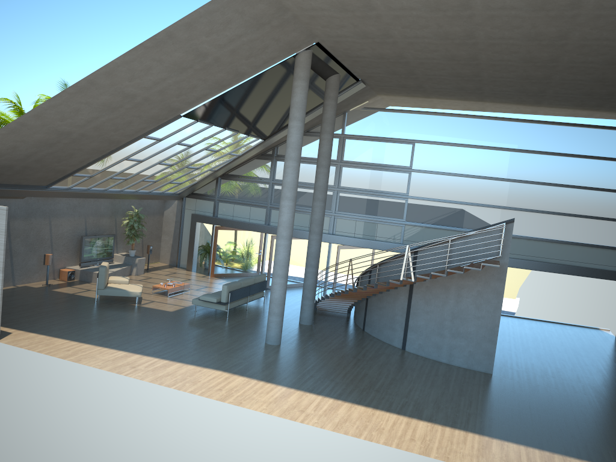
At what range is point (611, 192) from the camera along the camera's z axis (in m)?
16.7

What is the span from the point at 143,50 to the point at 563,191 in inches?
529

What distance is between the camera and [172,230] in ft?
72.2

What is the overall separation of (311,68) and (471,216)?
7633 millimetres

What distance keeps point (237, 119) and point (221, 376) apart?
7572 mm

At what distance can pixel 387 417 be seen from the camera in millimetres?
9288

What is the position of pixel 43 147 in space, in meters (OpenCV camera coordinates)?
(-6.06, -1.92, 12.21)

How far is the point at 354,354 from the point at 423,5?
771cm

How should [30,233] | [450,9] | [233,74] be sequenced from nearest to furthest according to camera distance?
[450,9]
[233,74]
[30,233]

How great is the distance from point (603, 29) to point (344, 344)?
8669 mm

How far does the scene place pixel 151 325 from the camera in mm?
13255

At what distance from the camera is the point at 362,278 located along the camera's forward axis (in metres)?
15.5

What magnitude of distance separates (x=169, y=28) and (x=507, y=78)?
864cm

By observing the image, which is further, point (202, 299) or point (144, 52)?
point (202, 299)

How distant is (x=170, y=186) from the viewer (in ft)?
63.9

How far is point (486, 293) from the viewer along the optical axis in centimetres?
1231

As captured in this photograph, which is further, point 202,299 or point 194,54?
point 202,299

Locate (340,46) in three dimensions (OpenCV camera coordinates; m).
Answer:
(0.74, -4.25, 12.27)

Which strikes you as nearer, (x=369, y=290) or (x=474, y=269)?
(x=474, y=269)

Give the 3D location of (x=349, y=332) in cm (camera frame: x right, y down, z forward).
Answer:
(113, 278, 1457)

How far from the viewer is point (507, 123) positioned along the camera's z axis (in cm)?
1714

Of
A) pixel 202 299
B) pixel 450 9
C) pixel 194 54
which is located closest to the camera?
pixel 450 9

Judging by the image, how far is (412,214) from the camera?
58.7 ft
